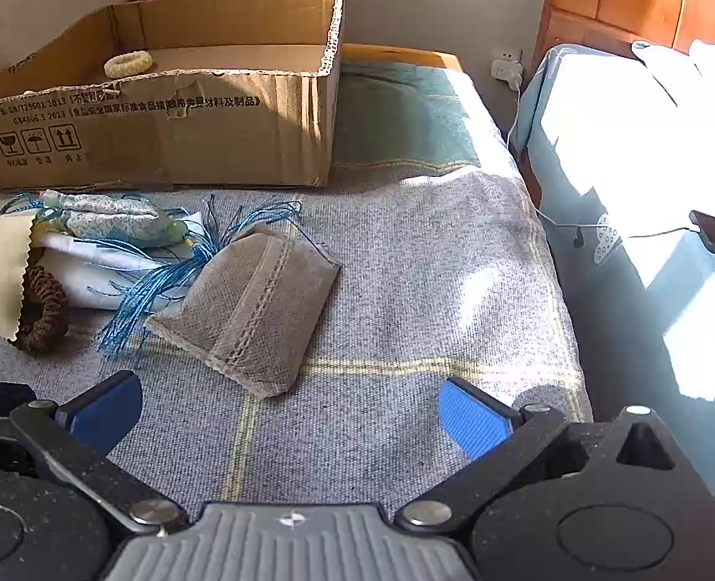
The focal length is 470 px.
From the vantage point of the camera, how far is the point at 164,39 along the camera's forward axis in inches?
15.76

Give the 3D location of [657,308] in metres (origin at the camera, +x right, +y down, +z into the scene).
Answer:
(0.403, 0.028, 0.523)

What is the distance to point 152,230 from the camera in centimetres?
19.7

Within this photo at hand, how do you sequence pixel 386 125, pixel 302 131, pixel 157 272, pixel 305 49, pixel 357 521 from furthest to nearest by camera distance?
pixel 305 49, pixel 386 125, pixel 302 131, pixel 157 272, pixel 357 521

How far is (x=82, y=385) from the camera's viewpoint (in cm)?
17.8

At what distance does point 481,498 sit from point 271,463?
0.387ft

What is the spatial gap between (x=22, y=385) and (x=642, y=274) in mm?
688

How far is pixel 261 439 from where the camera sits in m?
0.174

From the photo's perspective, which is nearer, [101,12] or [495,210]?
[495,210]

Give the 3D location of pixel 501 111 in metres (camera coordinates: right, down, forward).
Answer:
(0.446, -0.527, 1.272)

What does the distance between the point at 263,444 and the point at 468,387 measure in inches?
3.32

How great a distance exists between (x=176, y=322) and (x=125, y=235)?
0.057 meters

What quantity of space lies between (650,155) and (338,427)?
2.230 feet

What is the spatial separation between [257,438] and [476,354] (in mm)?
103

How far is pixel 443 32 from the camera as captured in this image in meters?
1.116

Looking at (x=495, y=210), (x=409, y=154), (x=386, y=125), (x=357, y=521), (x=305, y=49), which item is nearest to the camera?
(x=357, y=521)

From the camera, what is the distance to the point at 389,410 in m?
0.185

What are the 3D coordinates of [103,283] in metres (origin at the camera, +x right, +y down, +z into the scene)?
(-0.120, -0.003, 0.197)

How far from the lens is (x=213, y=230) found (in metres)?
0.248

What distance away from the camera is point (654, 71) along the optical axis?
0.830m

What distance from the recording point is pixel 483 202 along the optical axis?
0.271m

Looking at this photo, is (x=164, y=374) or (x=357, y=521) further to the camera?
(x=164, y=374)

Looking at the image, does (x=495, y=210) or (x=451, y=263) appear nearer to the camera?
(x=451, y=263)
